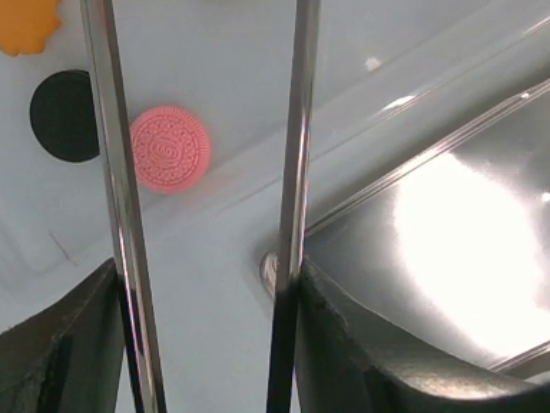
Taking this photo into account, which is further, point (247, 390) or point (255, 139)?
point (247, 390)

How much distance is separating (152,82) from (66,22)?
0.177ft

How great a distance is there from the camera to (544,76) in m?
0.260

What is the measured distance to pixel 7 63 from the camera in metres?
0.282

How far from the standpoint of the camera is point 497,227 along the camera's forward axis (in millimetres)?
277

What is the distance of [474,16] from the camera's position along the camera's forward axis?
258 millimetres

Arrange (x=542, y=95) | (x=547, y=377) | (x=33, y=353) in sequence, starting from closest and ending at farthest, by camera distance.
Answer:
(x=33, y=353), (x=542, y=95), (x=547, y=377)

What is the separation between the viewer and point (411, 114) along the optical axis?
26.9 cm

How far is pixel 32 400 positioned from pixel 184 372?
25.2 centimetres

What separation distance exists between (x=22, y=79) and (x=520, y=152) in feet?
0.819

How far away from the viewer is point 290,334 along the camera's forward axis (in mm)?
137

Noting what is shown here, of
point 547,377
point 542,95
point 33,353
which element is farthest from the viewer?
point 547,377

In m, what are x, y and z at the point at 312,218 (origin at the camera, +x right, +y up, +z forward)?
(0.018, -0.006, 0.285)

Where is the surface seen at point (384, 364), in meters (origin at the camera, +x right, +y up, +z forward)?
(0.015, -0.022, 0.081)

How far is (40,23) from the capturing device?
259mm

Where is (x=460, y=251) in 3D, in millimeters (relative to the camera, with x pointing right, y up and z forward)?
(89, -22, 281)

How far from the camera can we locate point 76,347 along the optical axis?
92 millimetres

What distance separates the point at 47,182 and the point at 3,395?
0.832 feet

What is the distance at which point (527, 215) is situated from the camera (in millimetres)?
274

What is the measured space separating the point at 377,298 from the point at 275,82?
120mm

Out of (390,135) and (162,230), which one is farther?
(162,230)

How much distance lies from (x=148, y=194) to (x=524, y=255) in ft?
0.615

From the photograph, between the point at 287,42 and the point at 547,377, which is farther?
the point at 547,377
